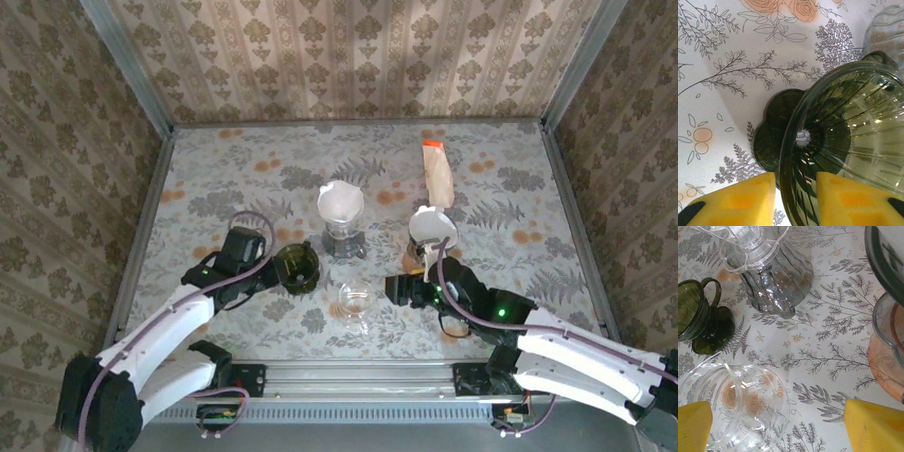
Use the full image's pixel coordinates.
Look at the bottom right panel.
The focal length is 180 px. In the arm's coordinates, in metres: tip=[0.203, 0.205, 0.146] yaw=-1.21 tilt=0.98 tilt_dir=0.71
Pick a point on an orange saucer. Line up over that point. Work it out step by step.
Orange saucer: pixel (887, 362)
Spot straight below the gripper: (831, 418)
Error right in the image: about 0.068 m
Error up in the image: about 0.051 m
Image right, in the arm's axes = (cos(yaw), sin(yaw)) = (cos(-1.21), sin(-1.21)) = (0.353, -0.936)
Image up, in the arm's axes = (-sin(yaw), cos(yaw)) = (0.936, 0.353)
Move = error right * image right + error up * image up = 0.068 * (0.353, -0.936) + 0.051 * (0.936, 0.353) = (0.072, -0.046) m
Target = tip + move = (0.203, 0.205) + (0.072, -0.046) = (0.275, 0.159) m
Distance to move = sqrt(0.072^2 + (-0.046)^2) = 0.085 m
Lined up before the move (within 0.02 m)? 0.085 >= 0.02, so no
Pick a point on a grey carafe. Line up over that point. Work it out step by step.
Grey carafe: pixel (774, 282)
Spot straight below the gripper: (831, 418)
Error right in the image: about -0.025 m
Error up in the image: about 0.135 m
Image right, in the arm's axes = (cos(yaw), sin(yaw)) = (cos(-1.21), sin(-1.21)) = (0.353, -0.936)
Image up, in the arm's axes = (-sin(yaw), cos(yaw)) = (0.936, 0.353)
Move = error right * image right + error up * image up = -0.025 * (0.353, -0.936) + 0.135 * (0.936, 0.353) = (0.118, 0.071) m
Target = tip + move = (0.203, 0.205) + (0.118, 0.071) = (0.321, 0.276) m
Distance to move = sqrt(0.118^2 + 0.071^2) = 0.138 m
Lined up before the move (within 0.02 m)? 0.138 >= 0.02, so no
